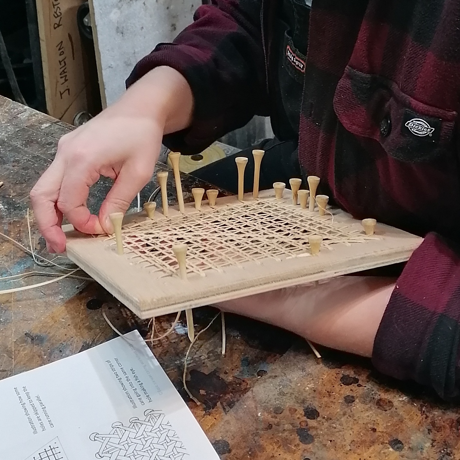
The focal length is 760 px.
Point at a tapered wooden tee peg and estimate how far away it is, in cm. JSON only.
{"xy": [177, 179], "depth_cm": 65.3}
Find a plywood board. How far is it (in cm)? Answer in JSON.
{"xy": [232, 253], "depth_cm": 53.3}
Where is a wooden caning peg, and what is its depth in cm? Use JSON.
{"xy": [182, 271], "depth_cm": 49.5}
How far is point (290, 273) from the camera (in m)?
0.510
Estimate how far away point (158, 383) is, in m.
0.539
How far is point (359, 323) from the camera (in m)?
0.555
